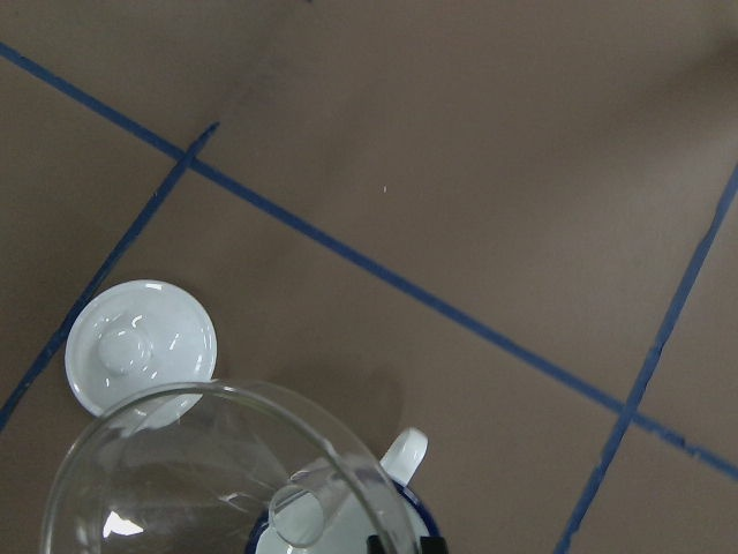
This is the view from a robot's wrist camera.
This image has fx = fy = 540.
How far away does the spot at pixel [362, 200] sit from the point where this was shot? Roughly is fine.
The camera is 0.44 metres from the spot at pixel [362, 200].
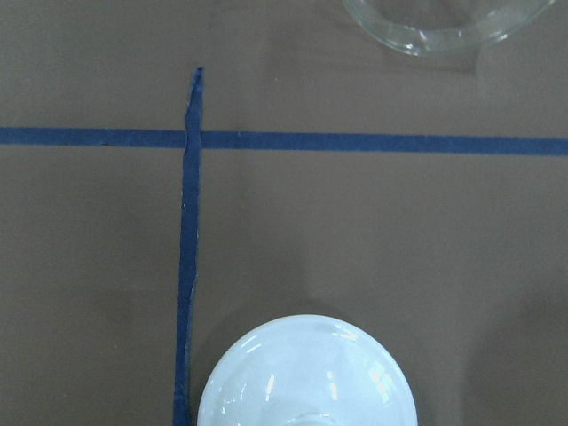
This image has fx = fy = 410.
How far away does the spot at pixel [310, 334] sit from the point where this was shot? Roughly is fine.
The camera is 0.21 metres from the spot at pixel [310, 334].
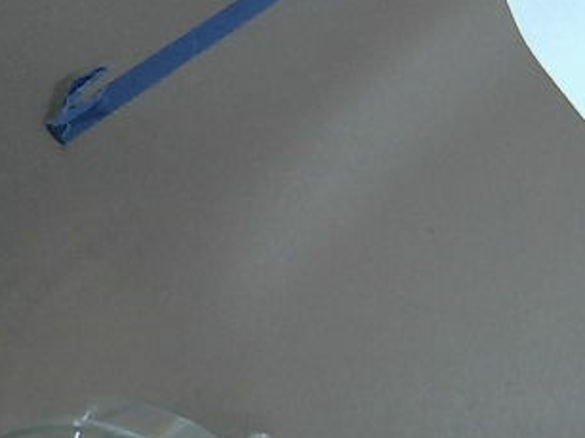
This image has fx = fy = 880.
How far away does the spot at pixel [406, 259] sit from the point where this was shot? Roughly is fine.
The camera is 0.37 metres from the spot at pixel [406, 259].
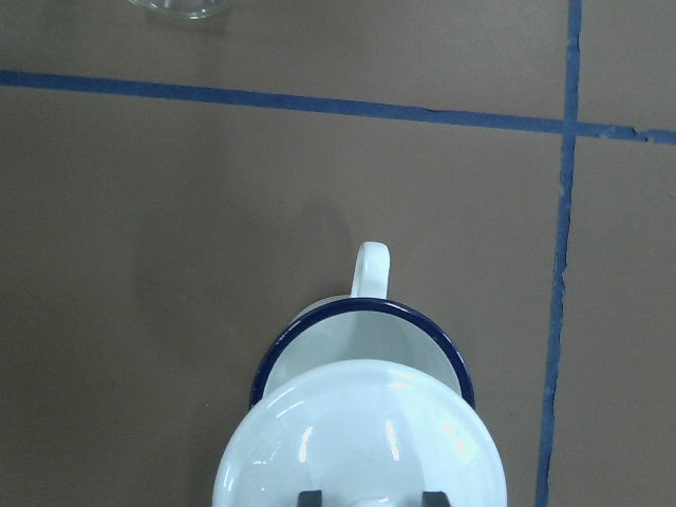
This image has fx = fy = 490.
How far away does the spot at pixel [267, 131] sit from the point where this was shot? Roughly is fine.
The camera is 0.33 metres from the spot at pixel [267, 131].
